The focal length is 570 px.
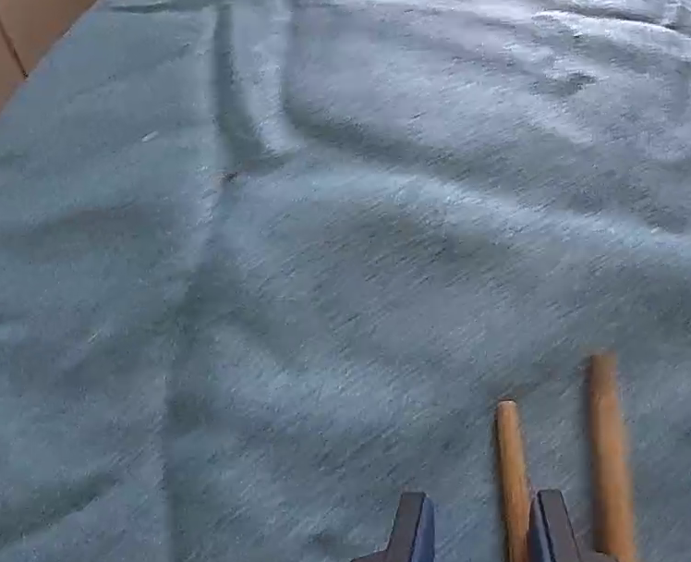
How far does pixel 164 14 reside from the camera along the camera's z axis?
0.793ft

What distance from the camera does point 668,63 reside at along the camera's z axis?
201mm

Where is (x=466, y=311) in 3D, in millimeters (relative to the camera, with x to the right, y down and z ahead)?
(32, 8, 149)

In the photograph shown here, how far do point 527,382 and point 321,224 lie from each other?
0.245 feet

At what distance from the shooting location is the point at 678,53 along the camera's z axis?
205mm

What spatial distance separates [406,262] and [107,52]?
0.181 meters

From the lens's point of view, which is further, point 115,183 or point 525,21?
point 525,21

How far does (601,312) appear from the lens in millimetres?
145

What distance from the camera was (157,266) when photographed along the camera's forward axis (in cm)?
16.6

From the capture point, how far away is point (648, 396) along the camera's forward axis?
0.131m

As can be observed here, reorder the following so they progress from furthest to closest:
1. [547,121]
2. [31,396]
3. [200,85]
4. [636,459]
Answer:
[200,85]
[547,121]
[31,396]
[636,459]

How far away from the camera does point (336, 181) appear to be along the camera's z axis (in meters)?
0.176

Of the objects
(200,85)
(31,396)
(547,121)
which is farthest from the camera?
(200,85)

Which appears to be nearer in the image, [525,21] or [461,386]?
[461,386]

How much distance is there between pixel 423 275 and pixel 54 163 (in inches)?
5.89

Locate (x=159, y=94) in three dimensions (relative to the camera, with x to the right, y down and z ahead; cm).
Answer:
(-7.6, -7.4, 20.9)

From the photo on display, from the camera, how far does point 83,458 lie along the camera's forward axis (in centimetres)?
13.9

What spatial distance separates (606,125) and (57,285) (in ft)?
0.631

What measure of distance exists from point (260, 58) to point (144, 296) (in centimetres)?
10.7

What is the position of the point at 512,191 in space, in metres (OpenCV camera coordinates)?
(0.050, -0.028, 0.169)

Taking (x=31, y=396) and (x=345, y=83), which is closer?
(x=31, y=396)

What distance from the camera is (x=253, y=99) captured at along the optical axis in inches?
7.89

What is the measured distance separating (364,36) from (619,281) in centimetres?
13.9
